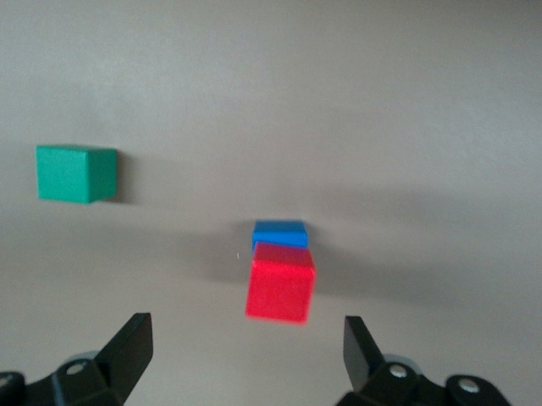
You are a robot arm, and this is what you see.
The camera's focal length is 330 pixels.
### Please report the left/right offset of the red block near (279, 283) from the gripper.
Right: 0.7 inches

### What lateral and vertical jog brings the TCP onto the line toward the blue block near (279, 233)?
Right: 0.7 inches; up: 0.7 inches

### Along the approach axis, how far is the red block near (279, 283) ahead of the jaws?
3.8 inches

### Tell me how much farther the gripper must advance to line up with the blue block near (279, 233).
5.5 inches

